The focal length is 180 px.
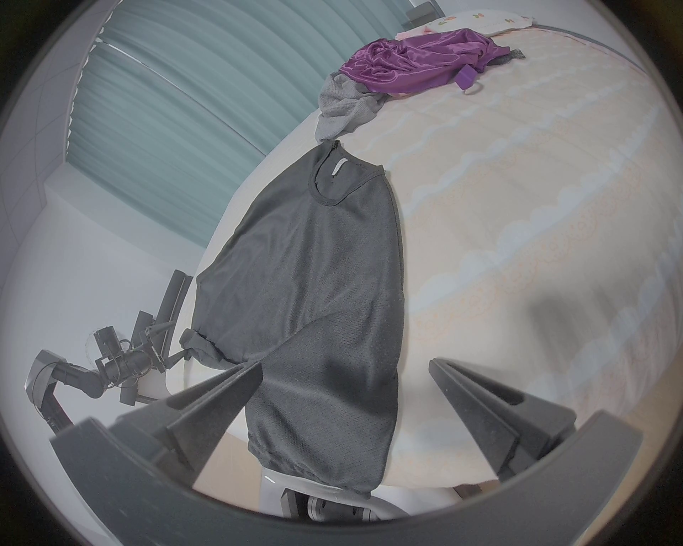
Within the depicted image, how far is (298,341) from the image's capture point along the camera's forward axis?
134 mm

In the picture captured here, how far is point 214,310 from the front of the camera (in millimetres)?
319

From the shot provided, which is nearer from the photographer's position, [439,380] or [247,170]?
[439,380]

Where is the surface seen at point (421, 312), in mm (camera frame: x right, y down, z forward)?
(49, 25, 104)

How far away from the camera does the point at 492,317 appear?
76mm

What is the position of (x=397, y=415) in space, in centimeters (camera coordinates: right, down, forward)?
(3.1, 7.8, 8.3)

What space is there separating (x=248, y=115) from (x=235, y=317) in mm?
1666

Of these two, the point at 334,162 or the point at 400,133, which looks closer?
the point at 400,133

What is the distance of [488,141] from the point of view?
0.372 ft

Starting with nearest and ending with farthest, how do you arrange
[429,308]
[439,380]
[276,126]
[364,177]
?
[439,380] < [429,308] < [364,177] < [276,126]

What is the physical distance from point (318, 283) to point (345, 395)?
96mm

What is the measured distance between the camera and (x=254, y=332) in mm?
196

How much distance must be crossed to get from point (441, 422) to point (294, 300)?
5.90 inches

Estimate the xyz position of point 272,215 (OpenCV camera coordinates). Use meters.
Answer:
(-0.127, -0.105, 0.322)

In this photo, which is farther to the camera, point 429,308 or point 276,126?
point 276,126

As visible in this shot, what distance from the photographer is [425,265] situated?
4.53 inches

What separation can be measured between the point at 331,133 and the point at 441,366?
411 mm

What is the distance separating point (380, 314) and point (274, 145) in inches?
70.71

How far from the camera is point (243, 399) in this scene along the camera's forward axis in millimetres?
71

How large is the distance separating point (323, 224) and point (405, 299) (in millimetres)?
127

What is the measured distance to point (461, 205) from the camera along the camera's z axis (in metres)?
0.113

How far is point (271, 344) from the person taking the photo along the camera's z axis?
0.547 feet

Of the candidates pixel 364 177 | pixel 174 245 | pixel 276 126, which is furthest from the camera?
pixel 174 245
